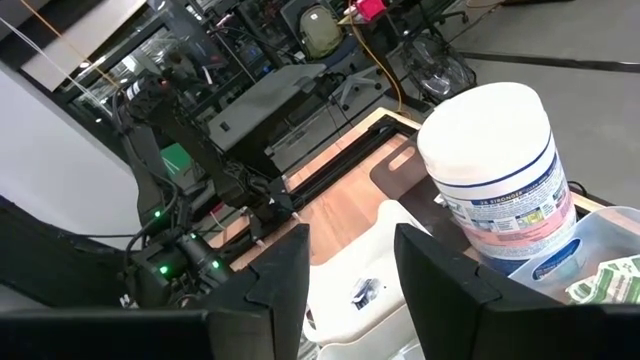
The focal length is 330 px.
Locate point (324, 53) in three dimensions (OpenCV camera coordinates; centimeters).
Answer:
(-1.4, -126.8, 323.5)

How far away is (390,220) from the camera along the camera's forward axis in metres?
0.485

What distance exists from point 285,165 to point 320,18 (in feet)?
4.752

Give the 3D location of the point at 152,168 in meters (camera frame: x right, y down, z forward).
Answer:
(-0.284, -0.019, 0.527)

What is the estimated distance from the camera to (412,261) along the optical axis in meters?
0.088

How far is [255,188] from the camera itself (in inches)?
28.37

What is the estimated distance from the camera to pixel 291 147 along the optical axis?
11.608 feet

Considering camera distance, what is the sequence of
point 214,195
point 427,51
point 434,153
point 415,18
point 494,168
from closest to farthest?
point 494,168 < point 434,153 < point 214,195 < point 427,51 < point 415,18

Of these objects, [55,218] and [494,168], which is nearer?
[494,168]

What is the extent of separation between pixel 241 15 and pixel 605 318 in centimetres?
158.7

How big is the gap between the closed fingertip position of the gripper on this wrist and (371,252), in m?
0.409

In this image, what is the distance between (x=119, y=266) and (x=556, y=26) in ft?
9.413

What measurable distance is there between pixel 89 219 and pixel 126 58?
1627mm

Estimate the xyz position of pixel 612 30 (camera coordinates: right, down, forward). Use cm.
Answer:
(167.8, -87.6, 187.8)

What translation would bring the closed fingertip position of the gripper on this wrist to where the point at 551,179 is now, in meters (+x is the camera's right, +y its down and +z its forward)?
(0.176, -0.019, 0.156)

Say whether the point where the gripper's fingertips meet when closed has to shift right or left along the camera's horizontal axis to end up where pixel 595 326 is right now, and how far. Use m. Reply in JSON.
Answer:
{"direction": "right", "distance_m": 0.020}

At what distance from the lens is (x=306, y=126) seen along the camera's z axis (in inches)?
147.12

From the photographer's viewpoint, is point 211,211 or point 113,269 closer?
point 113,269

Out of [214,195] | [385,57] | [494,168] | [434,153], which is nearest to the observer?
[494,168]

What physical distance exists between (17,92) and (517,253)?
4.070m

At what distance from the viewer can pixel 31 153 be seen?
2.928 m

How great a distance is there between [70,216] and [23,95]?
118.3 cm

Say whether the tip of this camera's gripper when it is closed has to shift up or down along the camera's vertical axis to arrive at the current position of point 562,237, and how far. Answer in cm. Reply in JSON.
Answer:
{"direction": "down", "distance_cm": 3.5}

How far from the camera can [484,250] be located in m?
0.333

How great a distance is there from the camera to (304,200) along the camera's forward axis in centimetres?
77.0

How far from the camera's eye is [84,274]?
0.675 metres

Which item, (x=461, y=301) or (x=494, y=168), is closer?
(x=461, y=301)
